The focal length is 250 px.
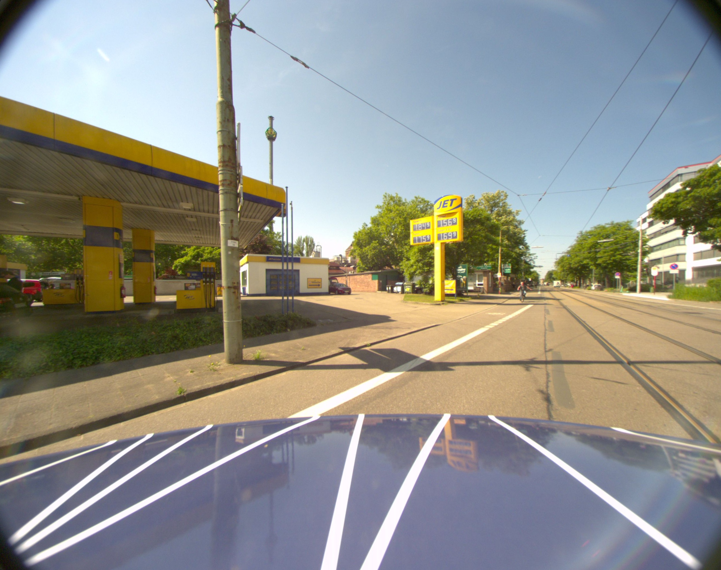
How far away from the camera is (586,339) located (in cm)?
760

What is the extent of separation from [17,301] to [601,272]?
77973 millimetres

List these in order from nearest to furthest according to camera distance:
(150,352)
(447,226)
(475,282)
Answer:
(150,352)
(447,226)
(475,282)

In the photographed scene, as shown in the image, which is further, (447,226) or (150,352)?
(447,226)

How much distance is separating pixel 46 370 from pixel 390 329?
8405mm

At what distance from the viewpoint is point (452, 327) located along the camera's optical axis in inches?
407

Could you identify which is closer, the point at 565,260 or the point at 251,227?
the point at 251,227

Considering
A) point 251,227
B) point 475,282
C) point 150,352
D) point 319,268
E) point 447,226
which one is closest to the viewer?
point 150,352

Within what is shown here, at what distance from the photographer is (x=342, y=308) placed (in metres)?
16.1

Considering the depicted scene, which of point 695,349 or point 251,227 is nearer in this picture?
point 695,349

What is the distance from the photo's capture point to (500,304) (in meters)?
20.2

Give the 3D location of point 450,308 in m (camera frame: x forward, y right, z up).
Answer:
(16.87, 5.90, -1.39)

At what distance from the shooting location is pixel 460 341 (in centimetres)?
769

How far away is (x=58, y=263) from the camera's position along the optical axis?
3429cm

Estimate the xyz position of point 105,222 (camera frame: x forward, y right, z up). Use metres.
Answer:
(9.83, -9.98, 2.54)

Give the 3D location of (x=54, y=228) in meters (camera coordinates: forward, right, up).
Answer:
(14.83, -18.04, 3.50)

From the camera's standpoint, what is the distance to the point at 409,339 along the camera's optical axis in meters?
8.12

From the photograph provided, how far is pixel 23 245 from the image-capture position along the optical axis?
2724 centimetres

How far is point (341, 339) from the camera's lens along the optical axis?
25.1 feet

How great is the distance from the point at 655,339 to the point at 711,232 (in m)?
17.8

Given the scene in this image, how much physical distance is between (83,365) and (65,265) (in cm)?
4705

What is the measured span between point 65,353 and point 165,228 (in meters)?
12.5

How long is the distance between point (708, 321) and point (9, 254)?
2109 inches
